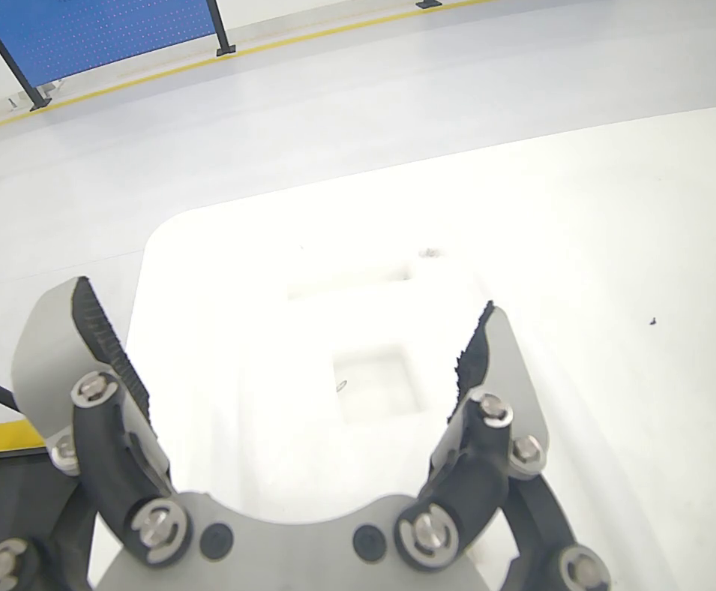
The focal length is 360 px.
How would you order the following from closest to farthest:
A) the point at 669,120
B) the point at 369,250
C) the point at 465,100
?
the point at 369,250 → the point at 669,120 → the point at 465,100

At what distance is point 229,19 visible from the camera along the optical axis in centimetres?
215.7

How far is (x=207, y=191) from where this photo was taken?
1.40 m

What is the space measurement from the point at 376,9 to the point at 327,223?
2.81 meters

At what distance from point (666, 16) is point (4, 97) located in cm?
433.7

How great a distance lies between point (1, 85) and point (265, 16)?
1.92 metres

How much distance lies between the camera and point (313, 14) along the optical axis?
2.28 m

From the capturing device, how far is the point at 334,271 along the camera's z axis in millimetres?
279

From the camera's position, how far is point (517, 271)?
31.2 centimetres

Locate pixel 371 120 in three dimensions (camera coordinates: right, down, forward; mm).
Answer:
(63, -789, 1624)

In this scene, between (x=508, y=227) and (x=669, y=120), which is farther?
(x=669, y=120)

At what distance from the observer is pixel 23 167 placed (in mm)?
1620

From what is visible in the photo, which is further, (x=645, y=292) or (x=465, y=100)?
(x=465, y=100)

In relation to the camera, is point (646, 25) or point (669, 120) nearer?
point (669, 120)

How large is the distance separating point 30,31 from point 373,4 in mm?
2261

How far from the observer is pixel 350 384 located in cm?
22.1

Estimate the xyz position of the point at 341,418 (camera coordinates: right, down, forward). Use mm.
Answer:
(-9, 70, 206)

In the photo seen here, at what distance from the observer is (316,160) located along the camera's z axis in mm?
1477

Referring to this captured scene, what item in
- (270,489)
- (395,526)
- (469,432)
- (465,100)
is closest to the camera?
(395,526)

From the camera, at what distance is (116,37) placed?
2.02 meters

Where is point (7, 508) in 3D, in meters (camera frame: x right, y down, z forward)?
(-0.771, 0.482, 0.644)

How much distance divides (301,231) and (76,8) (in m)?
2.85

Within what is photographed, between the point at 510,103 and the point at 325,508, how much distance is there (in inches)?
73.47
